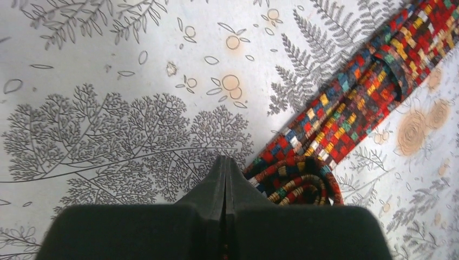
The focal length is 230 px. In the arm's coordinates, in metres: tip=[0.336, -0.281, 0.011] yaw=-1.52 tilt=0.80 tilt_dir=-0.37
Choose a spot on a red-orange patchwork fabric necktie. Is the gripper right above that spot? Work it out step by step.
Red-orange patchwork fabric necktie: at (391, 66)
Spot straight below the gripper: (224, 159)
Gap right in the image ≈ 0.129 m
Gap up in the image ≈ 0.065 m
Image right, in the arm's axes = (cos(yaw), sin(yaw)) = (cos(-1.52), sin(-1.52)) = (0.051, -0.999)
Image up, in the arm's axes = (-sin(yaw), cos(yaw)) = (0.999, 0.051)
Move = gap right × image right + gap up × image up = 0.129 × (0.051, -0.999) + 0.065 × (0.999, 0.051) = (0.072, -0.126) m
Target = tip + move = (0.336, -0.281) + (0.072, -0.126) = (0.408, -0.407) m
Distance to move = √(0.072² + (-0.126)²) = 0.145 m
Lined up (within 0.02 m)? 0.145 ≥ 0.02, so no
